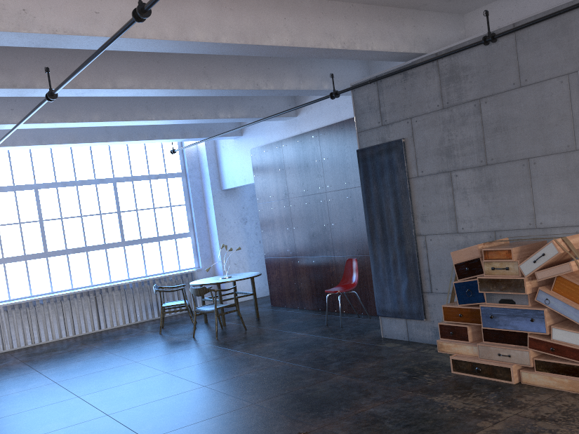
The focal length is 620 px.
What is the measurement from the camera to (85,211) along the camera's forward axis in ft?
41.1

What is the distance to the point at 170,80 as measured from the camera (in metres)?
7.58

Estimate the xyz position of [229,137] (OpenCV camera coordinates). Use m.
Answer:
(-1.19, -1.59, 12.55)

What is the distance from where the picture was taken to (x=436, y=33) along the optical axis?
7.55 meters

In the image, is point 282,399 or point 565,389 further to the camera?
point 282,399

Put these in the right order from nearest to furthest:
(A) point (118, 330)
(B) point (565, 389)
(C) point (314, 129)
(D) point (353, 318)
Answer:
(B) point (565, 389), (D) point (353, 318), (C) point (314, 129), (A) point (118, 330)

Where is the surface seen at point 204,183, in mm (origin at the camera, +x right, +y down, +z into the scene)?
(-1866, -735, 13761)

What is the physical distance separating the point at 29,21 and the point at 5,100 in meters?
3.85

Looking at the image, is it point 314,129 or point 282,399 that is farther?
point 314,129

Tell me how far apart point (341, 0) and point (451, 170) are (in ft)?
7.18

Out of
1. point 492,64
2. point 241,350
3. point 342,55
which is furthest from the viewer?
point 241,350

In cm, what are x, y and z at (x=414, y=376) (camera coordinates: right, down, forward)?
(126, 161, 618)

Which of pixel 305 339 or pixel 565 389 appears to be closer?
pixel 565 389

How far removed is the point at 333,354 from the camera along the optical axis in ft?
24.9

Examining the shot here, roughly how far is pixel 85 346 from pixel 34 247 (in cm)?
251

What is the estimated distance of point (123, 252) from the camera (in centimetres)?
1288

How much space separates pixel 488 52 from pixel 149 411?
16.4 feet

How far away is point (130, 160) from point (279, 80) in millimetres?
5669

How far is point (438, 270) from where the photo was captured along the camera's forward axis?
7234 millimetres

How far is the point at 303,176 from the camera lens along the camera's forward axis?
36.1 feet

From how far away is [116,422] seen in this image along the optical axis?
6.02m

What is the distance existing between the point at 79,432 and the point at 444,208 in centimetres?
449

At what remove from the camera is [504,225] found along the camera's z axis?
21.0ft
